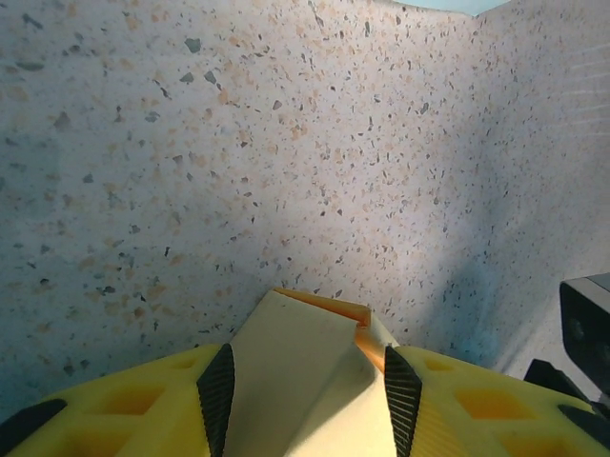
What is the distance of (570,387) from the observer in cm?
18.0

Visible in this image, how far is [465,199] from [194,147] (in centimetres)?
15.2

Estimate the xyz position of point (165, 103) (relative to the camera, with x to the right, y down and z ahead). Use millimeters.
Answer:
(-36, -32, 94)

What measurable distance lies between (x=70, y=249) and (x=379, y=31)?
0.130 metres

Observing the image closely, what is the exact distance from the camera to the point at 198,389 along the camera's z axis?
0.066m

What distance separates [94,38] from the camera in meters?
0.083

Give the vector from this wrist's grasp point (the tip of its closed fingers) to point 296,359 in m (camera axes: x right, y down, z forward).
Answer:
(-0.003, 0.000, 0.003)

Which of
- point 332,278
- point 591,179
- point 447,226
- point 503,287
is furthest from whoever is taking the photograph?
point 591,179

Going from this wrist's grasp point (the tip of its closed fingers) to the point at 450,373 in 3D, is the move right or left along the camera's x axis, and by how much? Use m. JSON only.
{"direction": "right", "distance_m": 0.027}

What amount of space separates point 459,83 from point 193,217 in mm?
152

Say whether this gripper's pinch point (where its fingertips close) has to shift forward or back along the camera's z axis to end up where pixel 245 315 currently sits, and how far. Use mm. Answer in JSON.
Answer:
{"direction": "forward", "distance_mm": 23}

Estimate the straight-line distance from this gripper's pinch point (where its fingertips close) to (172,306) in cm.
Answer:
4.0

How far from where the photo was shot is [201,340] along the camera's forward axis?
107 millimetres

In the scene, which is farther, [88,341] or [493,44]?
[493,44]

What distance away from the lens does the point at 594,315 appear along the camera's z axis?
15.3 centimetres

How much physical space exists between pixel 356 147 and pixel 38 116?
0.099m

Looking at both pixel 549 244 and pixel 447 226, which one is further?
pixel 549 244

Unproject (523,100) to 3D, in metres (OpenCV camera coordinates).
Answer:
(0.140, -0.082, 0.235)

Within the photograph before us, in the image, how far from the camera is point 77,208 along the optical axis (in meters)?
0.084

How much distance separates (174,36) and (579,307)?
0.188 m

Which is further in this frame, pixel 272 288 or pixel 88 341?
pixel 272 288

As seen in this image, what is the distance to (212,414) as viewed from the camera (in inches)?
2.94

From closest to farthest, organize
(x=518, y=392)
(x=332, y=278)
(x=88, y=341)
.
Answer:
1. (x=518, y=392)
2. (x=88, y=341)
3. (x=332, y=278)

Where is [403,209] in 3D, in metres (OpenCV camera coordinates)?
(0.044, -0.008, 0.164)

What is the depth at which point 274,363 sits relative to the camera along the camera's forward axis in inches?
3.90

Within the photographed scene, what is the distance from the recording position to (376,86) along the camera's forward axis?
144 mm
